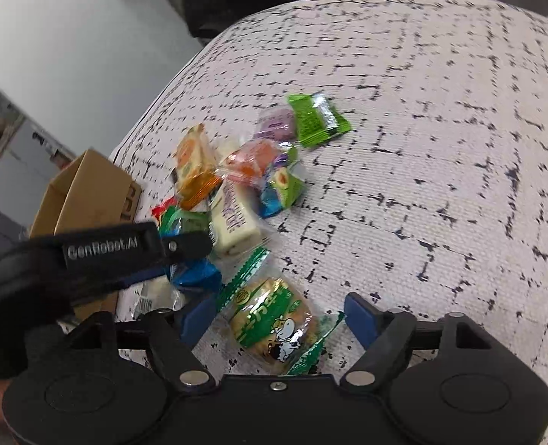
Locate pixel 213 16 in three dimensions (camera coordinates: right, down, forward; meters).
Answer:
(-0.127, -0.426, 0.461)

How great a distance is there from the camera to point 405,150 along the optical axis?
0.583 feet

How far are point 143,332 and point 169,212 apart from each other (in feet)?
0.56

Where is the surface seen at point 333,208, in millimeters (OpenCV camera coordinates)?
(40, -10, 186)

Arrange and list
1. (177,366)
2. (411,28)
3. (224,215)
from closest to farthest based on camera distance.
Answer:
(177,366) < (224,215) < (411,28)

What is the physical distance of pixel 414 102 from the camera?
193 millimetres

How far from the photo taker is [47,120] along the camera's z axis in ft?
2.98

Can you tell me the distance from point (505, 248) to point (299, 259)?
129 millimetres

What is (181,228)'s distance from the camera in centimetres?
21.5

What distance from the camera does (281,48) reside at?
0.34m

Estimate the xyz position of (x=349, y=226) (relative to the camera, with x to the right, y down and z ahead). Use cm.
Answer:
(4.7, 0.2, 17.3)

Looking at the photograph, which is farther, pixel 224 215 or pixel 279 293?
pixel 224 215

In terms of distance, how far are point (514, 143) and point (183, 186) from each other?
25.7 cm

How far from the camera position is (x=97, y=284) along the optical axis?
0.323 feet

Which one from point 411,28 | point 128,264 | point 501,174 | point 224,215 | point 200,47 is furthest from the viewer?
point 200,47

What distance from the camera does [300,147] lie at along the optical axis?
236 millimetres

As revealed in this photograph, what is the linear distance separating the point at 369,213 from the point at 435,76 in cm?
14.9

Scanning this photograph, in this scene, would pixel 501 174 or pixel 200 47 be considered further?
pixel 200 47

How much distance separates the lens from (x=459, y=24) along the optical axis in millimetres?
207

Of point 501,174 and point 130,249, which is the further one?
point 501,174

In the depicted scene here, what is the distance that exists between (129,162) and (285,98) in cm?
26.9

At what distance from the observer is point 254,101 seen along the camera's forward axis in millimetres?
300

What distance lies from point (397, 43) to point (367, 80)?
74 millimetres
